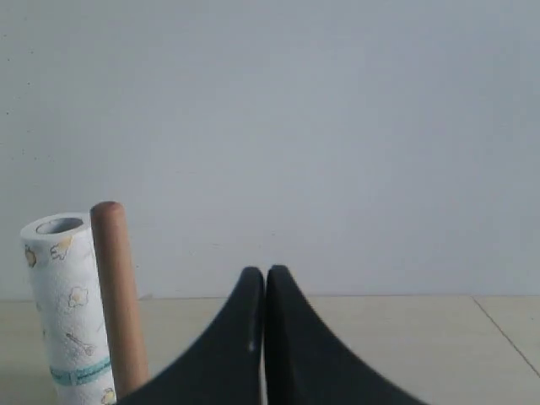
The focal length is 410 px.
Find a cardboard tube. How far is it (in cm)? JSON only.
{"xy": [107, 215], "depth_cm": 30.4}
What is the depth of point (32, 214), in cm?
72.3
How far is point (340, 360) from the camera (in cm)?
7.2
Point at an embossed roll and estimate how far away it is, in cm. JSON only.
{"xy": [56, 240], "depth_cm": 44.3}
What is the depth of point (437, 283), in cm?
74.6
